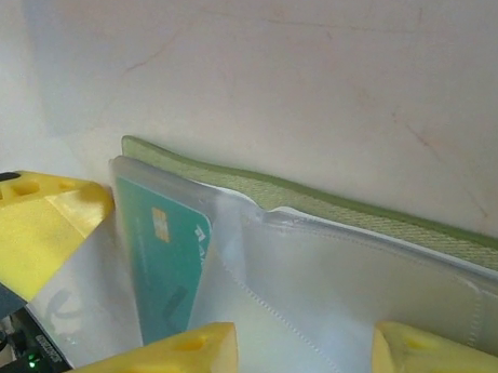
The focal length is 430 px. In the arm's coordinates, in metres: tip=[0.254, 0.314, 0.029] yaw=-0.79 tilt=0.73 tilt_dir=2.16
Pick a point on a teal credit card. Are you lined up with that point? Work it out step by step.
Teal credit card: at (166, 234)
Going straight down, the gripper lands at: (343, 315)
Gap right in the picture ~ -0.062 m
Gap up in the picture ~ 0.006 m
Picture right, in the arm's axes = (cos(yaw), sin(yaw)) = (cos(-0.79), sin(-0.79)) = (0.704, -0.710)
Picture up, in the arm's axes = (-sin(yaw), cos(yaw)) = (0.710, 0.704)
Move = gap right * picture right + gap up * picture up = -0.062 * (0.704, -0.710) + 0.006 * (0.710, 0.704) = (-0.039, 0.048) m
Goal = tip + move = (0.254, 0.314) + (-0.039, 0.048) = (0.215, 0.362) m
Distance to move = sqrt((-0.039)**2 + 0.048**2) = 0.062 m
Lined up (within 0.02 m)? 0.062 >= 0.02, so no
